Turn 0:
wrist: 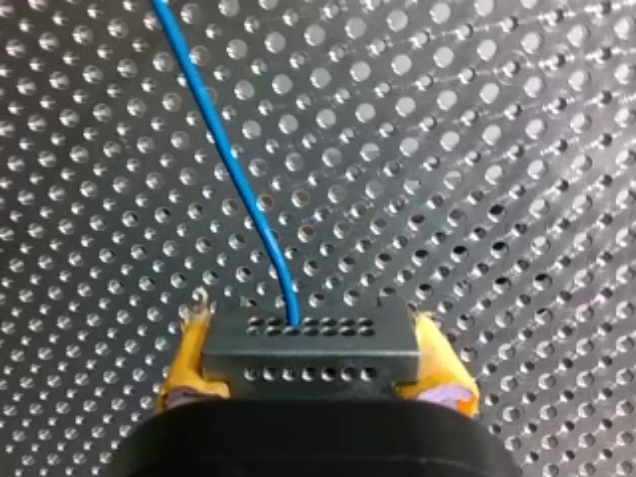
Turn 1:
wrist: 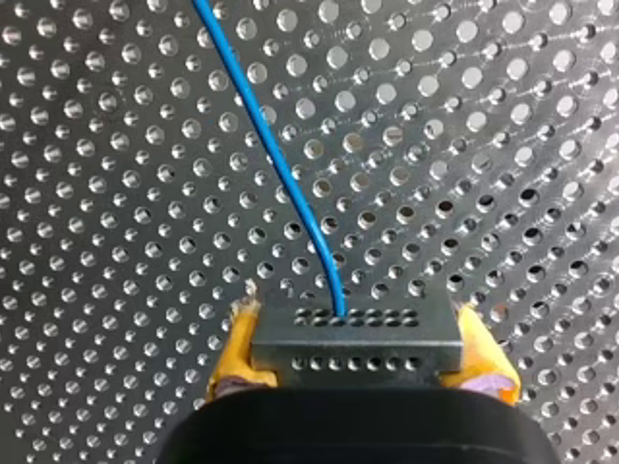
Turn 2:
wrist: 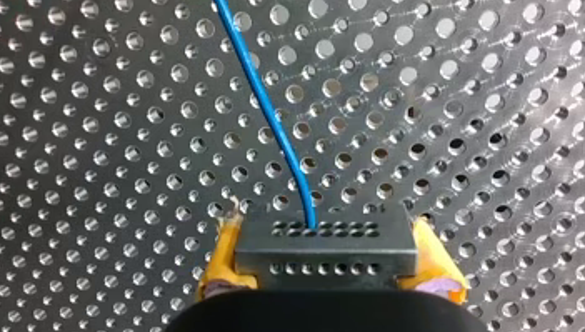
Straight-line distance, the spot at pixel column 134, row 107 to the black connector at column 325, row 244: 203 mm.
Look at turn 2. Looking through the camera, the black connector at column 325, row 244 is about 114 mm away.
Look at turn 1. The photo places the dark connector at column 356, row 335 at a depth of 113 mm.
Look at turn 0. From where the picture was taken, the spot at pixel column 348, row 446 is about 77 mm away.
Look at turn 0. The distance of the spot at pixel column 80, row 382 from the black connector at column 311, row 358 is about 317 mm.
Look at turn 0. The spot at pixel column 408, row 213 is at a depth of 316 mm.
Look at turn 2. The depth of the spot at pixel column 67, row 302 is 339 mm.
